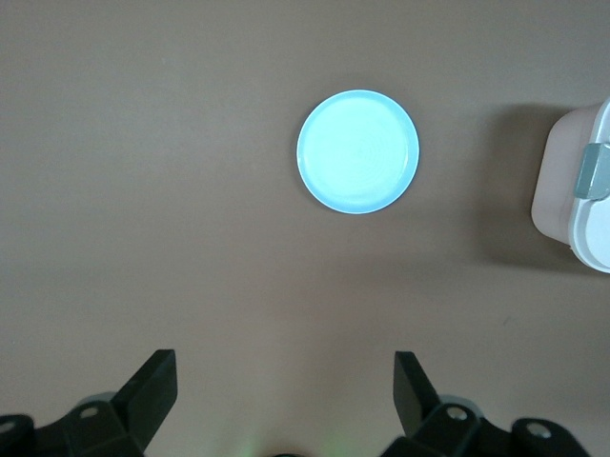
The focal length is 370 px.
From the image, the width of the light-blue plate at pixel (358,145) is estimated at 18.5 cm.
